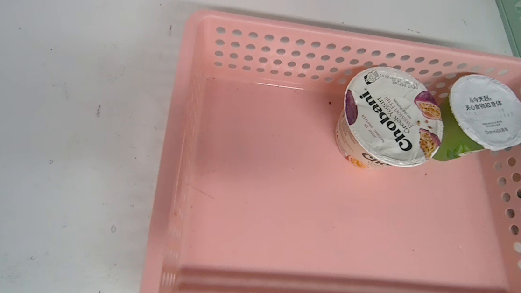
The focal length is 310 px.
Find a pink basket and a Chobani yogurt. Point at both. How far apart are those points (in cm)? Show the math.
Pink basket: pixel (293, 243), depth: about 28.8 cm
Chobani yogurt: pixel (390, 121), depth: about 28.4 cm
Difference in the image plane: about 13.6 cm
Depth difference = 28.8 - 28.4 = 0.4 cm
Total distance = sqrt(difference in the image plane^2 + depth difference^2) = sqrt(13.6^2 + 0.4^2) = 13.6 cm
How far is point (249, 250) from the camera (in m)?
0.281
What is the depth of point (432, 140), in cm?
28.0
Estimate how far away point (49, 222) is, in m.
0.271
